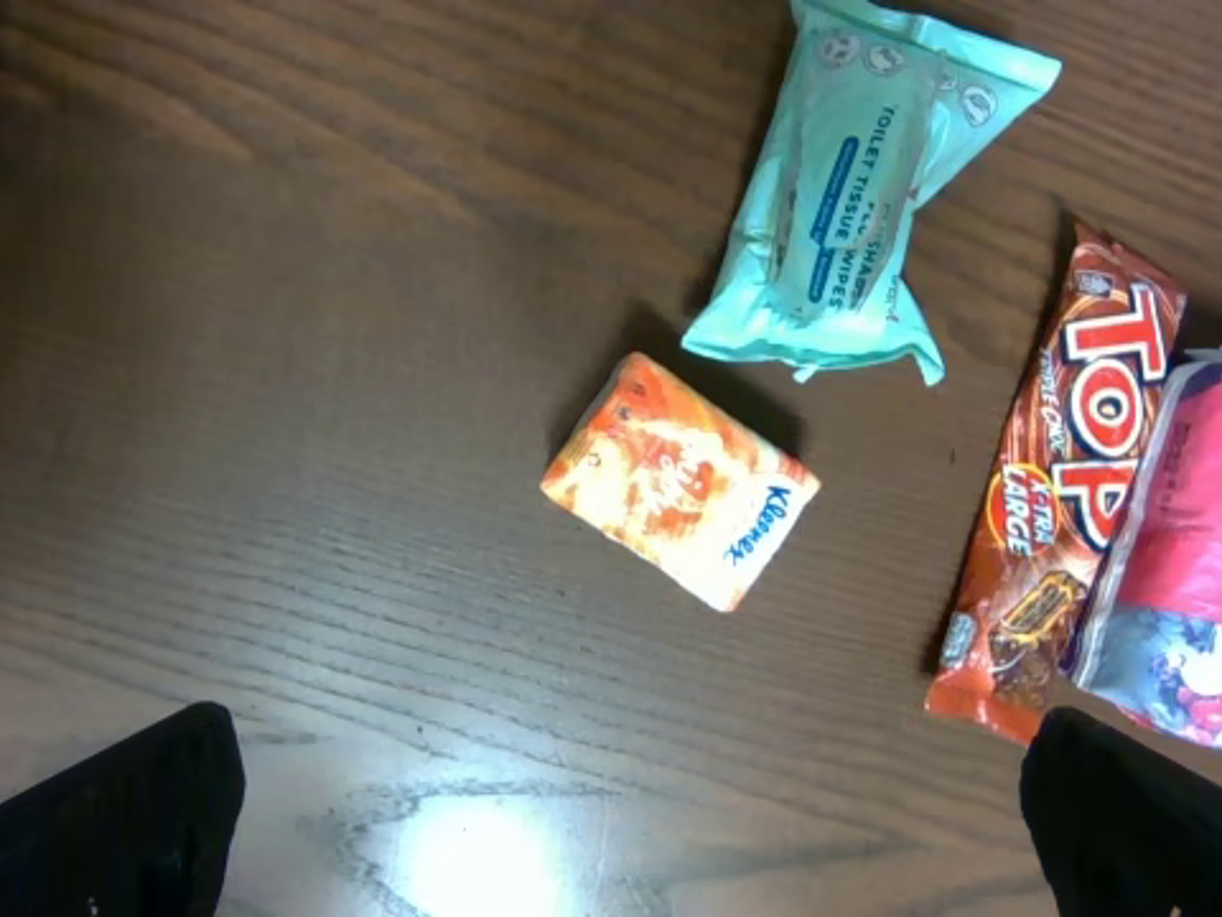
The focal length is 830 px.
Looking at a see-through print of this image from the printed side, is the teal wipes pack at (907, 90) to the left or right of the orange pack at (668, 475)? right
Were the wrist camera rolled upside down about its lens axis, would the orange pack at (668, 475) show up to the left or right of the teal wipes pack at (907, 90)? right
Moving your eyes upward from the bottom of the picture, which do you hit first: the orange pack at (668, 475) or the teal wipes pack at (907, 90)? the orange pack
Sorting by position in the frame with the highest in the image listed first, which of the teal wipes pack at (907, 90) or the orange pack at (668, 475) comes first? the teal wipes pack
